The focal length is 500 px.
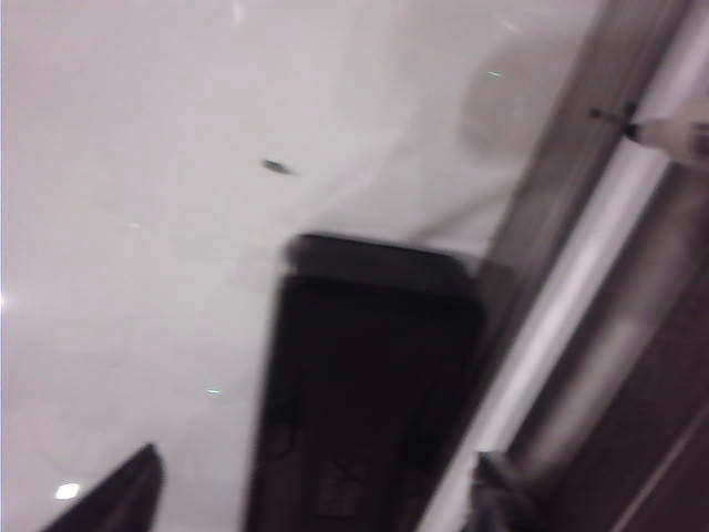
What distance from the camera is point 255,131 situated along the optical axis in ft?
0.472

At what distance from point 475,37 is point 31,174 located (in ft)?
0.429

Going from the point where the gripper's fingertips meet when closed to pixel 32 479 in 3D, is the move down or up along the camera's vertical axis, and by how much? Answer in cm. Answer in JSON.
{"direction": "down", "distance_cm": 4.3}

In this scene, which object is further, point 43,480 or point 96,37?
point 43,480

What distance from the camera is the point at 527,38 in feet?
0.465

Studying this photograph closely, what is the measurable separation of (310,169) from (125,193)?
54 millimetres

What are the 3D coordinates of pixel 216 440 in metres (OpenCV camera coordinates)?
(-0.053, 0.065, 0.187)

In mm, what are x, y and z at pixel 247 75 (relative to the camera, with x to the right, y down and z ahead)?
(-31, -51, 138)

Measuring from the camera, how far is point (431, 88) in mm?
144

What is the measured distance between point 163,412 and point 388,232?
103 millimetres

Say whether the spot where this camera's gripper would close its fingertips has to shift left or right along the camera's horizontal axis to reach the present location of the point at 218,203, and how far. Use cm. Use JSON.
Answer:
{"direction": "left", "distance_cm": 3.4}

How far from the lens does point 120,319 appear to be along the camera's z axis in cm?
16.4

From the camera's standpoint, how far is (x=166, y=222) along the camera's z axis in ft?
0.500

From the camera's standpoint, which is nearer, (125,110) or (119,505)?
(119,505)

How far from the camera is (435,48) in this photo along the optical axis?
0.140 meters

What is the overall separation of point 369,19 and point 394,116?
0.087 ft

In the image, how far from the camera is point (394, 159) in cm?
15.2

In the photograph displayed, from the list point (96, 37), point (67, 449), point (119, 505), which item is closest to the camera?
point (119, 505)

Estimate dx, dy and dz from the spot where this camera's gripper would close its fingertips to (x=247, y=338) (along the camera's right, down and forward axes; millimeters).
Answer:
(-30, -12, 75)

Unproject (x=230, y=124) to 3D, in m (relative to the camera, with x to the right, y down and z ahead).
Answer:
(-0.037, -0.039, 0.143)

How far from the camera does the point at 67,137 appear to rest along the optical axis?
0.461ft

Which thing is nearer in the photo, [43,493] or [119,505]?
[119,505]

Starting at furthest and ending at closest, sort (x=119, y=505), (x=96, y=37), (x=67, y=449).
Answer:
1. (x=67, y=449)
2. (x=96, y=37)
3. (x=119, y=505)

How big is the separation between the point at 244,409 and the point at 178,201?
7.9 cm

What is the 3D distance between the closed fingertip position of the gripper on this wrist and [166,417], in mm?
106

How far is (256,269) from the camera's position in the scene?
16.1cm

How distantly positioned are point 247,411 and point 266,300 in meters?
0.046
